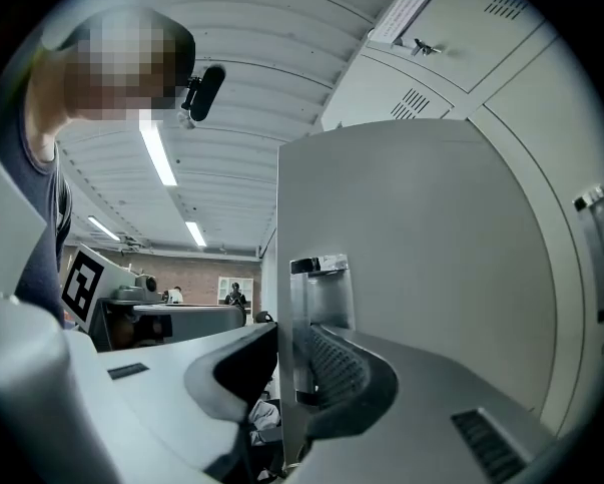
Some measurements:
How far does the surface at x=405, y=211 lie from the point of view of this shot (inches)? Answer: Approximately 4 in.
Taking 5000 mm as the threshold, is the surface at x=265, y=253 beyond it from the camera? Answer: No.
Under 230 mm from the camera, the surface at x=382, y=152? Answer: Yes.
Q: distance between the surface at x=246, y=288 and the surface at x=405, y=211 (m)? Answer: Roughly 4.57 m in a straight line.
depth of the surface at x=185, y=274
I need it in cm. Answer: 367 cm.
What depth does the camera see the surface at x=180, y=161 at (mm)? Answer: It's 1581 mm away.
